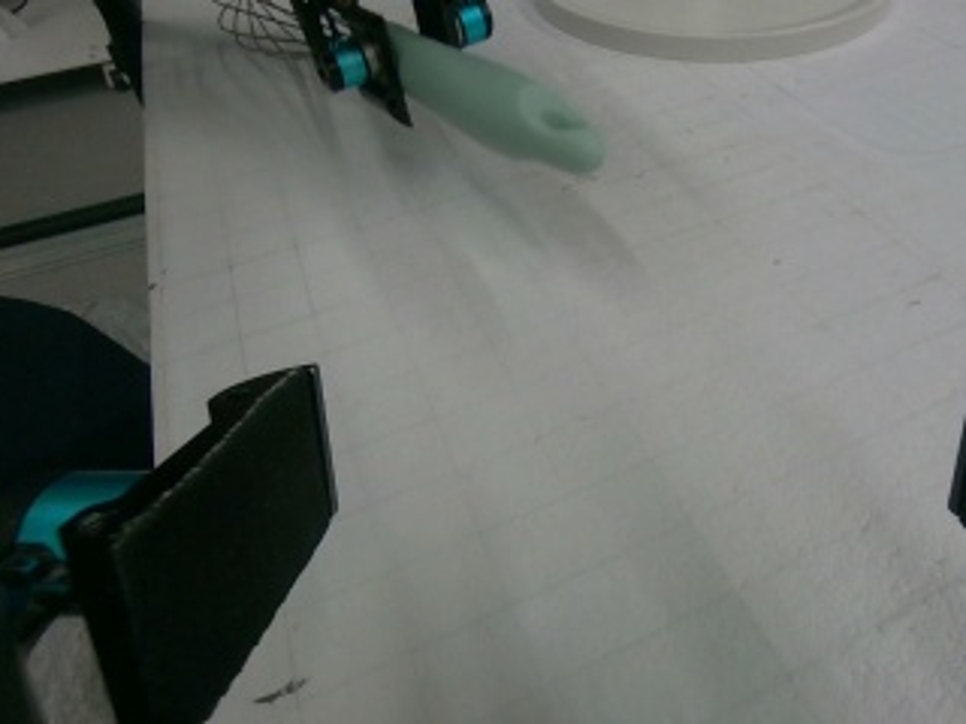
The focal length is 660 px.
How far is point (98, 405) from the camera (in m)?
0.300
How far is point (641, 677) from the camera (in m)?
0.139
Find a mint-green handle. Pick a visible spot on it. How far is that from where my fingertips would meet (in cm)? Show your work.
Where the fingertips would meet: pixel (621, 399), depth ≈ 11.2 cm
Mint-green handle: pixel (478, 95), depth ≈ 20.2 cm
Ahead = object depth - fingertip depth = 20.2 - 11.2 = 9.0 cm
Right of the fingertips ≈ -3.7 cm
Down from the fingertips ≈ -8.9 cm
Distance = √(ahead² + right² + down²) = √(9.0² + (-3.7)² + (-8.9)²) = 13.2 cm
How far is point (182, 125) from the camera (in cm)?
30.4
